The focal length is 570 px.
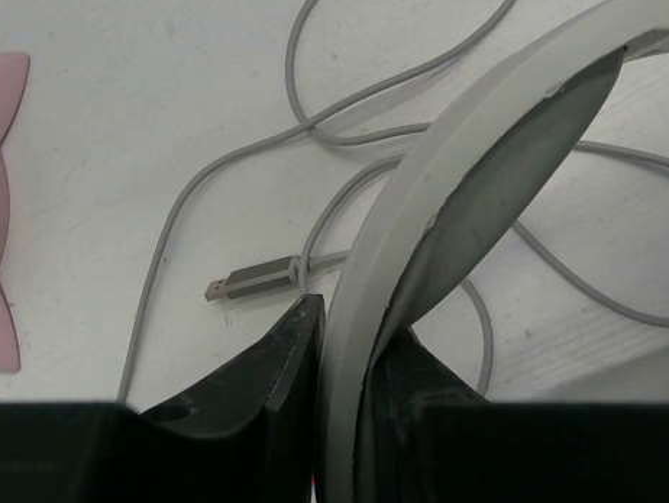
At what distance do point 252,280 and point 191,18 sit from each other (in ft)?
0.454

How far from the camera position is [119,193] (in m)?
0.303

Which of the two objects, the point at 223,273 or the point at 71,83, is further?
the point at 71,83

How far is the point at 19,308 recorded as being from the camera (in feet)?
1.040

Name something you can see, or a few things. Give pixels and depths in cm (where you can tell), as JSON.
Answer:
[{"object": "arched headband", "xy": [497, 139], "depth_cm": 9.0}, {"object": "thin grey cable", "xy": [396, 52]}]

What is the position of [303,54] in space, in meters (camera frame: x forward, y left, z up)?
(0.279, 0.015, 0.097)

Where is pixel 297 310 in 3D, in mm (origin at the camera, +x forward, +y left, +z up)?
(132, 8, -14)

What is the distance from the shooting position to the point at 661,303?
0.240 metres

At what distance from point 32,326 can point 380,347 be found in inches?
10.90

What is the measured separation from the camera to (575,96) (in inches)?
3.59

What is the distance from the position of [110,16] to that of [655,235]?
0.291 metres

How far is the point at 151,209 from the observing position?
11.76 inches

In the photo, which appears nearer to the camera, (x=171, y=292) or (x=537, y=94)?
(x=537, y=94)

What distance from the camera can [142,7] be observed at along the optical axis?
300 millimetres

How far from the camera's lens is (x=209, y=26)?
0.954ft

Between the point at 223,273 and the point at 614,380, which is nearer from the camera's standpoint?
the point at 614,380

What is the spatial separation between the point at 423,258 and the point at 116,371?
0.822ft

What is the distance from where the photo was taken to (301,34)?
27.9 centimetres
